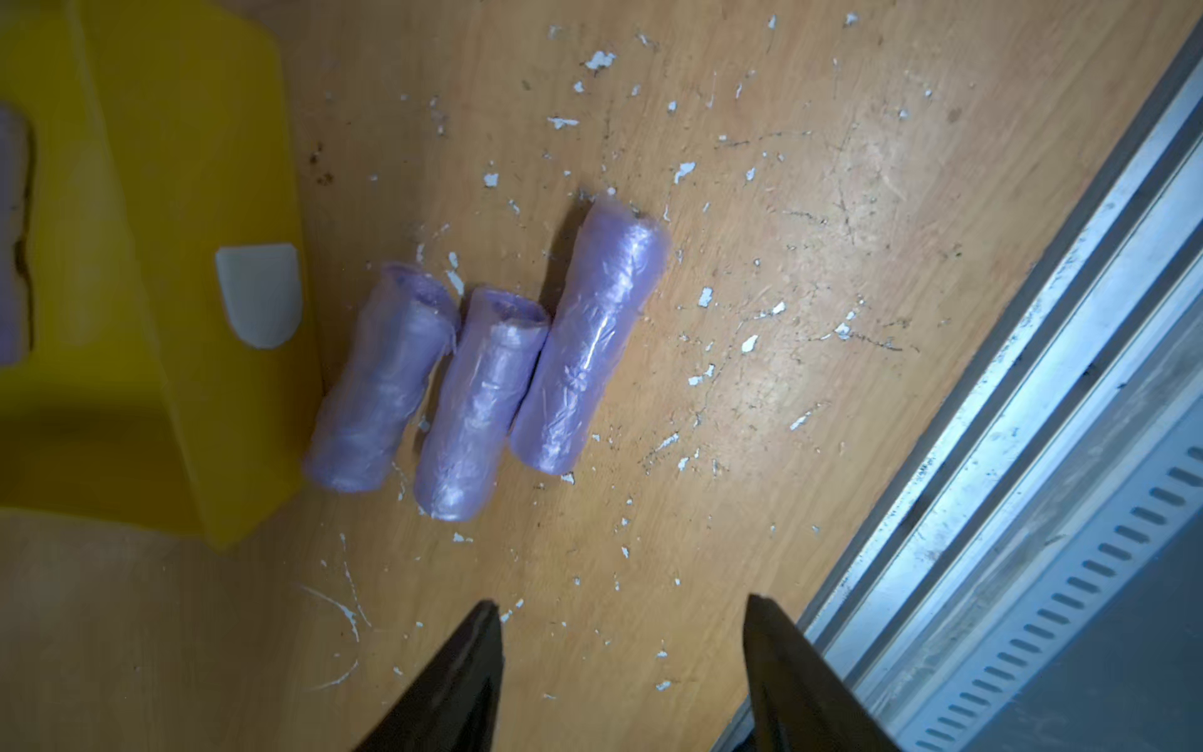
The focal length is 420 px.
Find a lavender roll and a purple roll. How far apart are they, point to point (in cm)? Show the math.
Lavender roll: at (486, 382), depth ≈ 17.4 cm
Purple roll: at (620, 252), depth ≈ 15.1 cm
Difference in the image plane ≈ 7.1 cm
Depth difference = 17.4 - 15.1 = 2.3 cm
Straight-line distance = √(difference in the image plane² + depth difference²) = √(7.1² + 2.3²) = 7.5 cm
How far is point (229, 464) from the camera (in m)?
0.166
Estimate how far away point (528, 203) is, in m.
0.180
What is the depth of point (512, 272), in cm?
19.0
